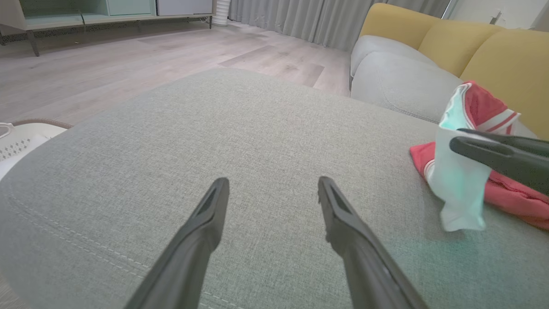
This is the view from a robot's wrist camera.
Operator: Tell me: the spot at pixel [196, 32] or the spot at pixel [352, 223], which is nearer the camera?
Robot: the spot at pixel [352, 223]
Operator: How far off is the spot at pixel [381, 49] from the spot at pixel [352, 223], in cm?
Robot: 183.7 centimetres
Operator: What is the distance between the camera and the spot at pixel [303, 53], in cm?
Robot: 269.1 centimetres
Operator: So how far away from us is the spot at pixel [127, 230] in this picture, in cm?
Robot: 17.7 centimetres
